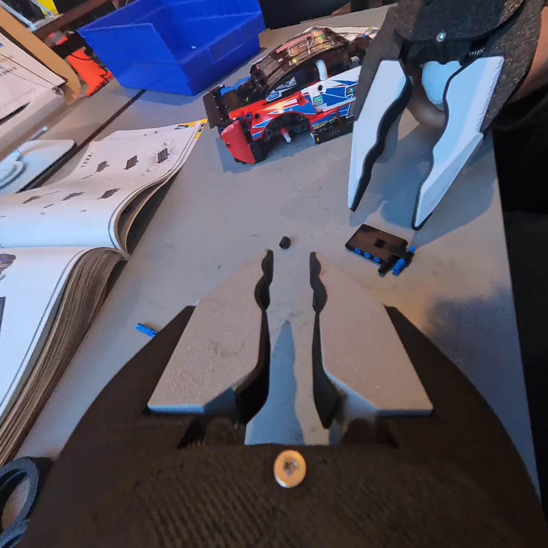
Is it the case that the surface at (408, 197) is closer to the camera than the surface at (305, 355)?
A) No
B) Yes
A) No
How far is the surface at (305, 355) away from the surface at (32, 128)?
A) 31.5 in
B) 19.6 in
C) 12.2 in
B) 19.6 in
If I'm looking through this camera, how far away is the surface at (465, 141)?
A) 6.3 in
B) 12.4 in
A) 6.3 in
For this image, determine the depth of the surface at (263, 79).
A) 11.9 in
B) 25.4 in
A) 11.9 in
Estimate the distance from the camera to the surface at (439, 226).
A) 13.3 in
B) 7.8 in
B) 7.8 in
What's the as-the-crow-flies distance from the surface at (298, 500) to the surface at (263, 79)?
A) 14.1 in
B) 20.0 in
A) 14.1 in
